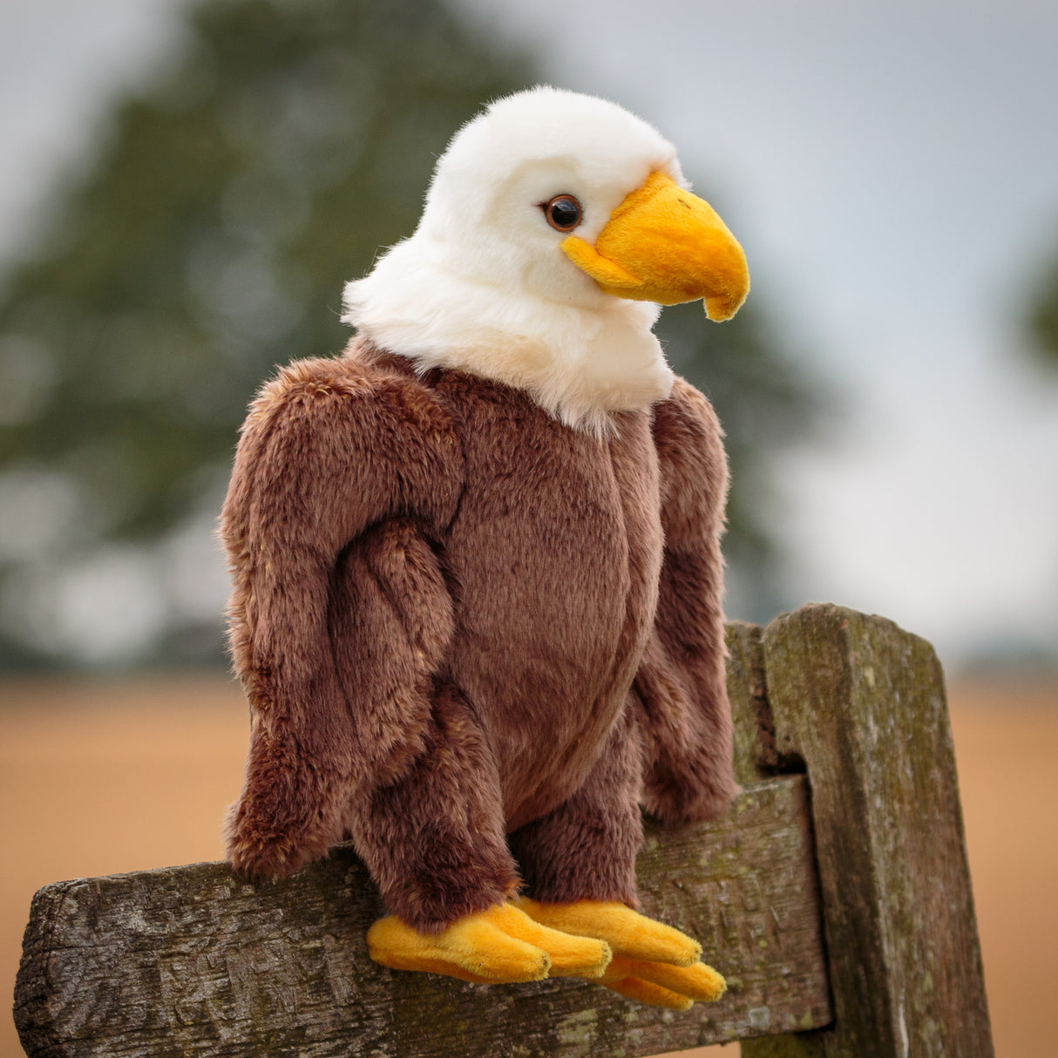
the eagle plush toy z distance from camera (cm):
59.8
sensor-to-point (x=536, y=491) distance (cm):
60.2
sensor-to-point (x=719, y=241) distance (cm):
59.4
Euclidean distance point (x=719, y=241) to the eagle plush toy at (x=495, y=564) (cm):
12.6
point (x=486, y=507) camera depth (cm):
60.0
